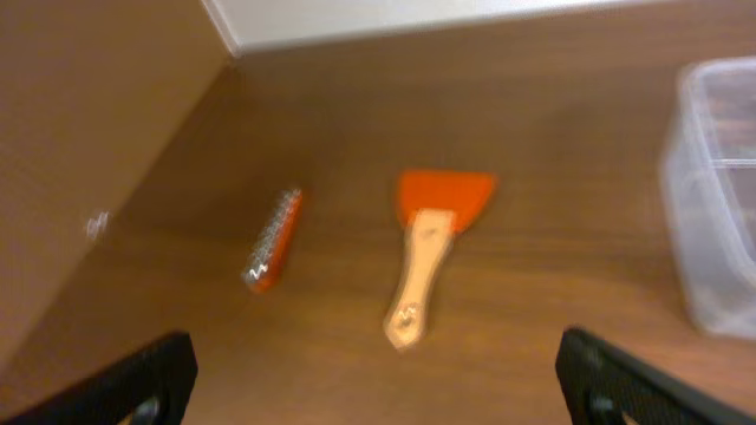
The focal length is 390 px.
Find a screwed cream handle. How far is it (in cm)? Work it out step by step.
Position in the image: (429, 231)
Opposite edges: (395, 346), (437, 209)
Size in the image = √((437 − 395)² + (346 − 209)²) = 143 px
Actual size ≈ 13.2 cm
Distance from the camera = focal length × actual size / size in the image = 390 × 13.2 / 143 = 36.0 cm
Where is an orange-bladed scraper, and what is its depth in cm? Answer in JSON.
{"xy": [444, 196], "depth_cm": 38.6}
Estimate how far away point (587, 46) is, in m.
0.48
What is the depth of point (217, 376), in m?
0.35
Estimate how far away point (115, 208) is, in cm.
53.5
